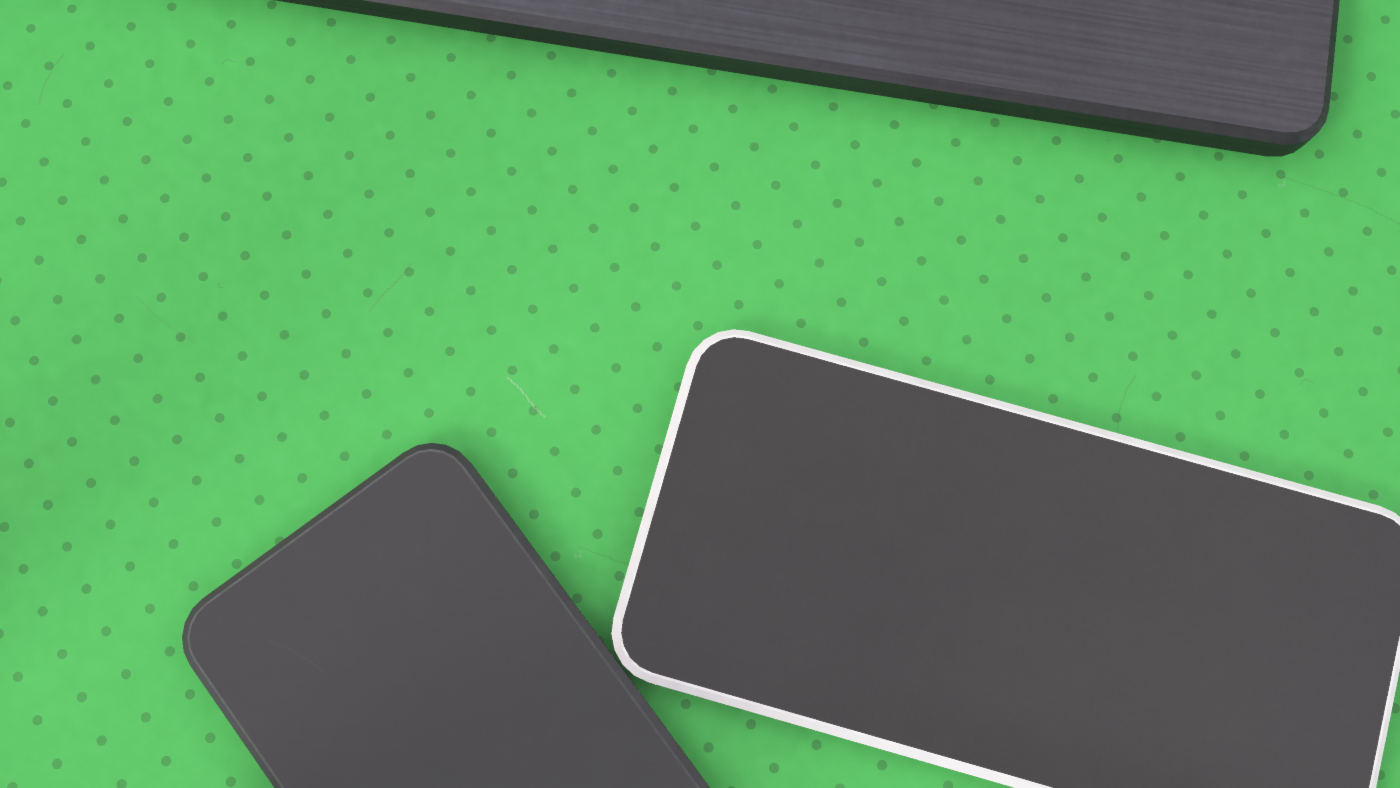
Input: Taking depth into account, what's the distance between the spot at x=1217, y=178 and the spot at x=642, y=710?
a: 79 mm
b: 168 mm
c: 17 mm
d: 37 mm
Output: b: 168 mm
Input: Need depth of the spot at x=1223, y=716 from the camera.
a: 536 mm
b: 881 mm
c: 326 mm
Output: c: 326 mm
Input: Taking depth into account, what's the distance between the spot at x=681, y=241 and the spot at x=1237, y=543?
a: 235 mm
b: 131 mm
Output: b: 131 mm
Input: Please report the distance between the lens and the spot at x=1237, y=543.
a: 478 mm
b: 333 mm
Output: b: 333 mm
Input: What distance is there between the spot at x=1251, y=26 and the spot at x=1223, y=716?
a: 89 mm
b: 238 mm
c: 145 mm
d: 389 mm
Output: c: 145 mm
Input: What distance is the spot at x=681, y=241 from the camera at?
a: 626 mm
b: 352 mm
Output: b: 352 mm
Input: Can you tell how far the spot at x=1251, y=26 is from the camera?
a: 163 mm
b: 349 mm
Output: b: 349 mm
